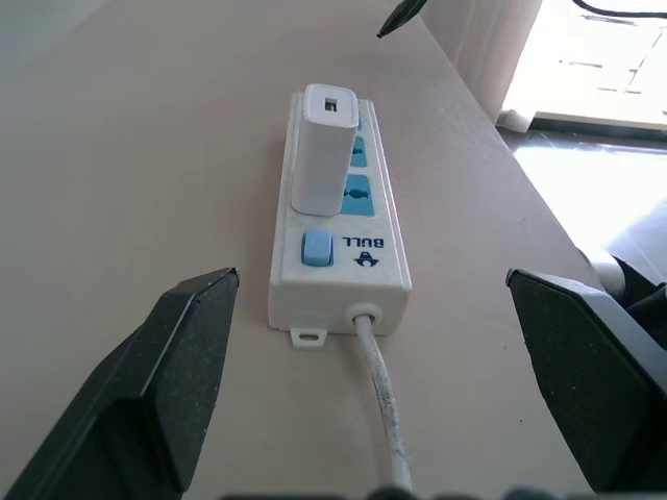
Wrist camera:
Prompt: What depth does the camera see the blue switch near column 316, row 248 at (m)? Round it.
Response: 0.16 metres

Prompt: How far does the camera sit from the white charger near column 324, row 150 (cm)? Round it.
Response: 16 centimetres

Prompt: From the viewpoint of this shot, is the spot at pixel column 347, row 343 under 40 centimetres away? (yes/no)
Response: Yes

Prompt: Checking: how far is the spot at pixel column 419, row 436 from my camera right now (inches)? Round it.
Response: 6 inches

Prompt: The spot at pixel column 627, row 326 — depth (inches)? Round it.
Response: 3 inches

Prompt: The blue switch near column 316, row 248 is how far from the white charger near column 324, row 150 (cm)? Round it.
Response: 4 centimetres

